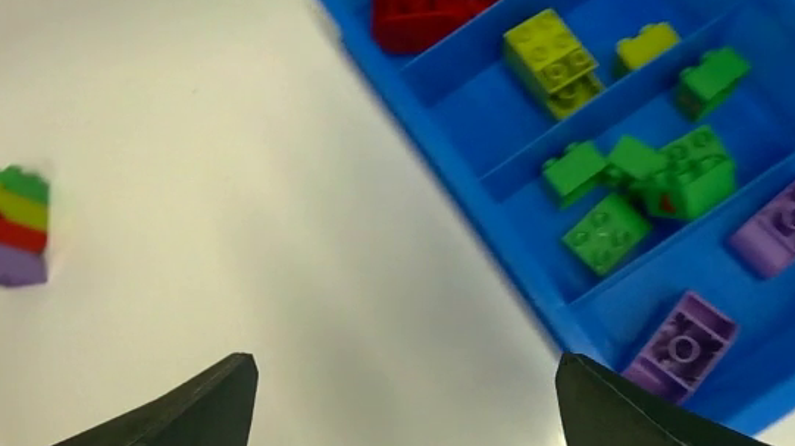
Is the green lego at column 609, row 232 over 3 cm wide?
Yes.

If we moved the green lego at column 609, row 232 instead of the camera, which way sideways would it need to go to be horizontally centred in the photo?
left

